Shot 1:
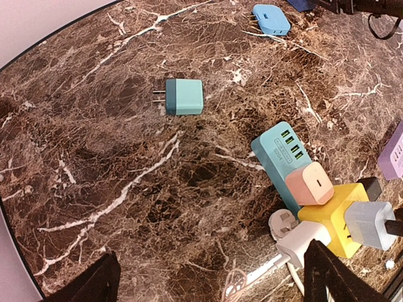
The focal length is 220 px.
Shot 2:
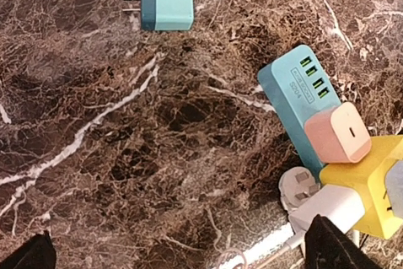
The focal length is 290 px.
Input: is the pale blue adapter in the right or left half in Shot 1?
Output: right
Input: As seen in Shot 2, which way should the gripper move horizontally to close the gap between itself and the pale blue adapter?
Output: right
